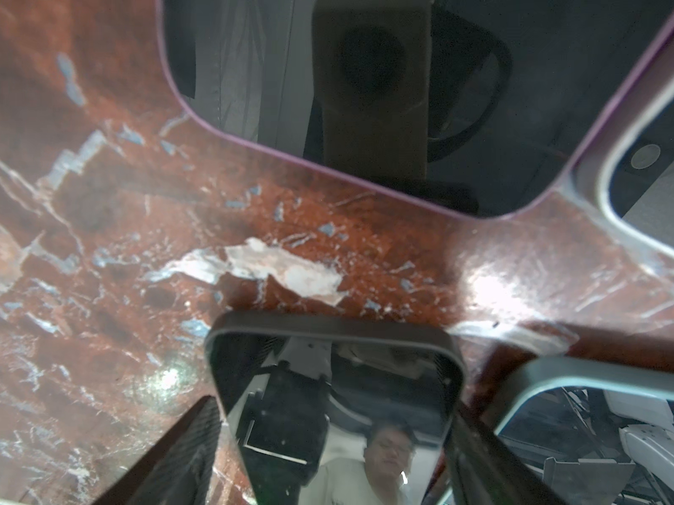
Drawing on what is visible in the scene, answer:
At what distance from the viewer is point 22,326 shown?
0.094 m

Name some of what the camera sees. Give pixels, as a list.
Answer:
- purple-edged phone [364,87]

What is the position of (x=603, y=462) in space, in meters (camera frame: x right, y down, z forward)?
(0.083, 0.061, 0.090)

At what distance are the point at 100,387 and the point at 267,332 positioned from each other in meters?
0.086

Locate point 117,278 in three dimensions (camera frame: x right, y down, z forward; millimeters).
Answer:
(-63, 7, 80)

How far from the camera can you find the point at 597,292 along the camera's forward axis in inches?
2.75

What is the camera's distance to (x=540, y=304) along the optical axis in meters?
0.073

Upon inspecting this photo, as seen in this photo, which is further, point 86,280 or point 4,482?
point 4,482

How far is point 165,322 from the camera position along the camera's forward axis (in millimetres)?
88

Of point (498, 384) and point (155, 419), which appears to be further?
point (155, 419)

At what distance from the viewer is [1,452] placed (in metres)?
0.148

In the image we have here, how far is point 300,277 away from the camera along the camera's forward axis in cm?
7.5

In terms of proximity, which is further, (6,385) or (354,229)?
(6,385)

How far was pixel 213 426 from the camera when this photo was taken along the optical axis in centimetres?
9.2

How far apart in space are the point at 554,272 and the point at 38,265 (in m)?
0.138

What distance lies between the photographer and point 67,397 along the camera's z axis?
11.5cm

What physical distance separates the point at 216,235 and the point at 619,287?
9.8 cm

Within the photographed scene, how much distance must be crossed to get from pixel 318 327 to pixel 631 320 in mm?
79
